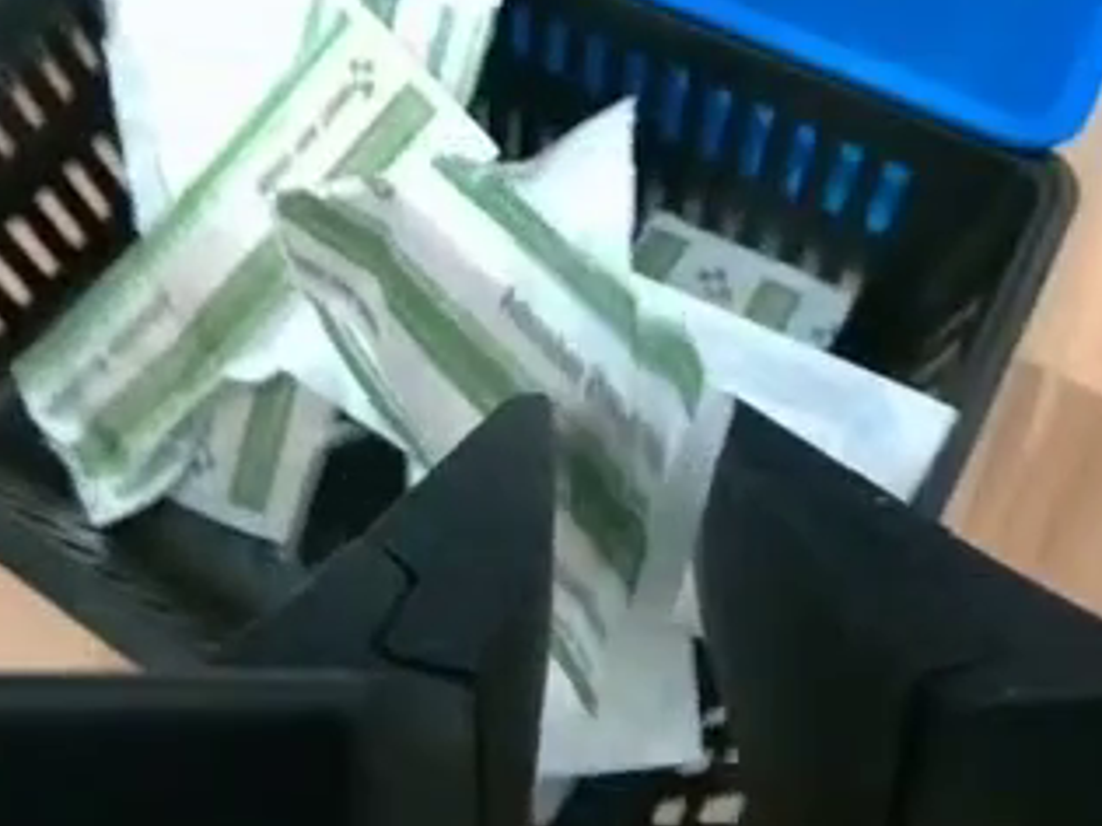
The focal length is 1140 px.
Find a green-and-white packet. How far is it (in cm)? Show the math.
Pixel: (355, 117)
Opposite edges: (49, 438), (414, 61)
Apparent size = sqrt((414 - 49)^2 + (438 - 61)^2) = 525 px
Actual size: about 8.5 cm
Distance = focal length * actual size / apparent size = 1140 * 8.5 / 525 = 18.5 cm
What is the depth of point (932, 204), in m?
0.159
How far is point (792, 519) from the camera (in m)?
0.078
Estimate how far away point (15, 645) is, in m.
0.172
